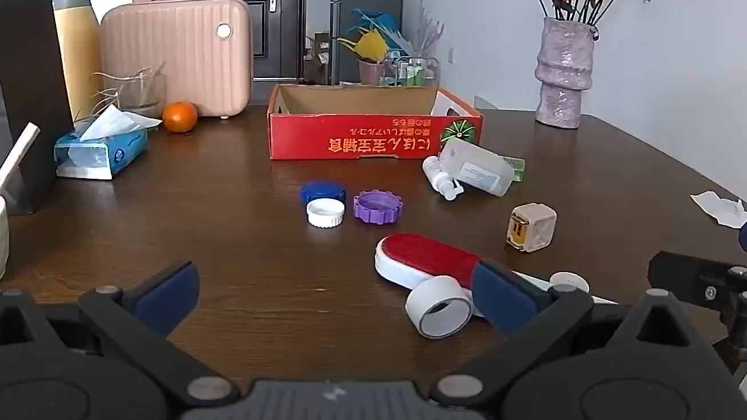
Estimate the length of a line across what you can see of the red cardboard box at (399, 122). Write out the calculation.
Actual span ≈ 32.5 cm
Edge pixels: (268, 122), (481, 122)
Apparent span = 481 − 268 = 213 px
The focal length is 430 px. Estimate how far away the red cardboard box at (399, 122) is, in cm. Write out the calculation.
Depth = focal length × actual span / apparent span = 430 × 32.5 / 213 = 65.6 cm
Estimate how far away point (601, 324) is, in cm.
7.6
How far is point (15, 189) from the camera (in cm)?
42.1
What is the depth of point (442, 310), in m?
0.294
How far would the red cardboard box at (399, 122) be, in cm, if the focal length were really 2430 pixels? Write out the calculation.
Depth = focal length × actual span / apparent span = 2430 × 32.5 / 213 = 370.8 cm
